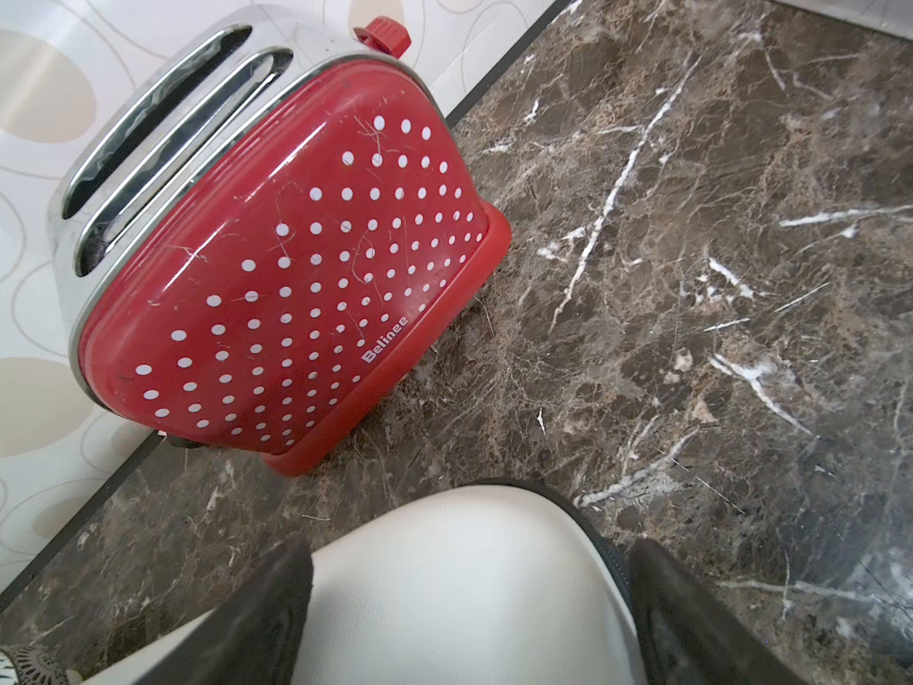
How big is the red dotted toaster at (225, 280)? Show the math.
Actual size ≈ 23.1 cm
Edge pixels: (104, 405), (419, 80)
Apparent size = √((419 − 104)² + (405 − 80)²) = 453 px
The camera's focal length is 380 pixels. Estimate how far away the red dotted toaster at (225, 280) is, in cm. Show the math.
Depth = focal length × actual size ÷ apparent size = 380 × 23.1 ÷ 453 = 19.4 cm
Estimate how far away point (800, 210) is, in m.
0.287
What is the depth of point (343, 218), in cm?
21.3
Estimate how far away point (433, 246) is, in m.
0.270
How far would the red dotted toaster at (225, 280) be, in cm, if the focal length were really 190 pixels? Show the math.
Depth = focal length × actual size ÷ apparent size = 190 × 23.1 ÷ 453 = 9.7 cm
